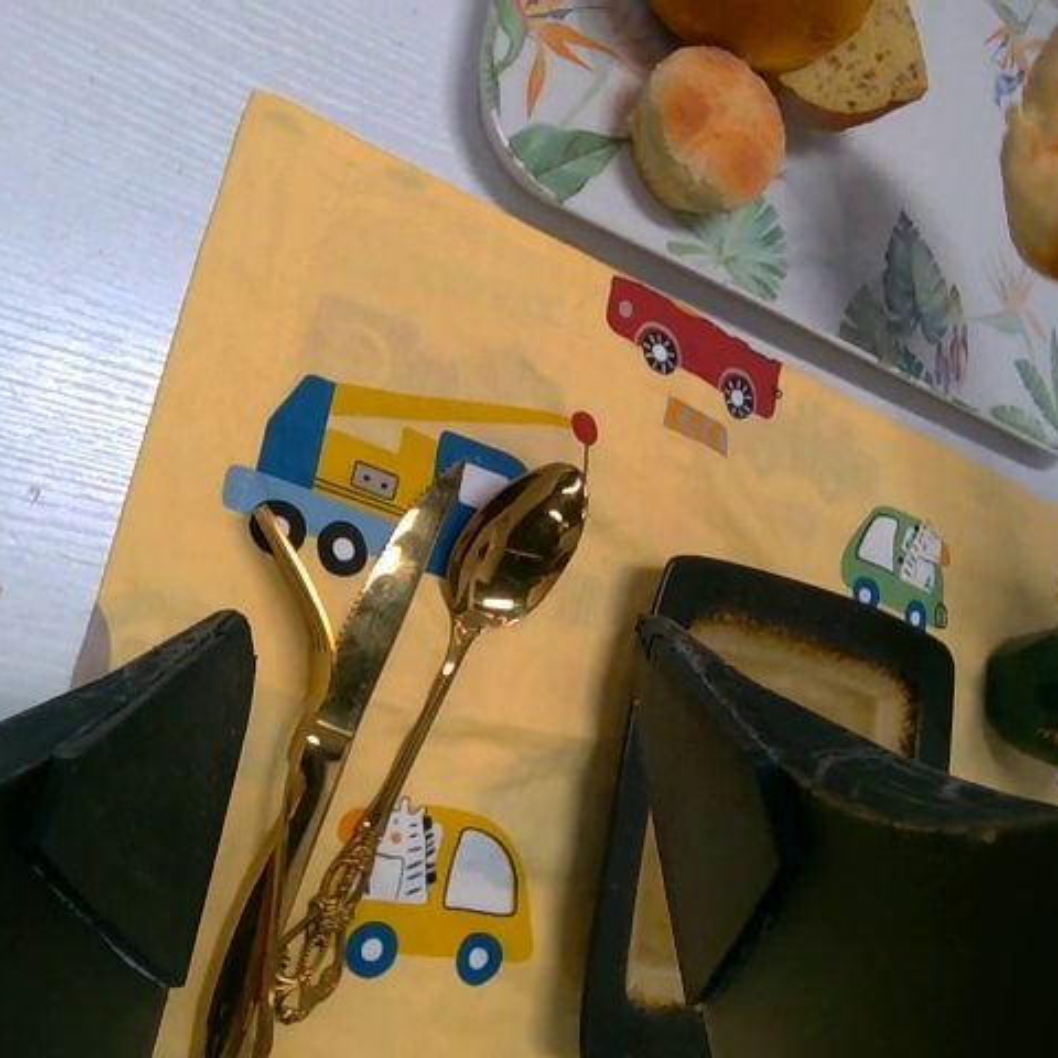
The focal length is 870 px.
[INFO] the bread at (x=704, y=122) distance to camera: 33.3 centimetres
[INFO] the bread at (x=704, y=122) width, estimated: 6.3 centimetres
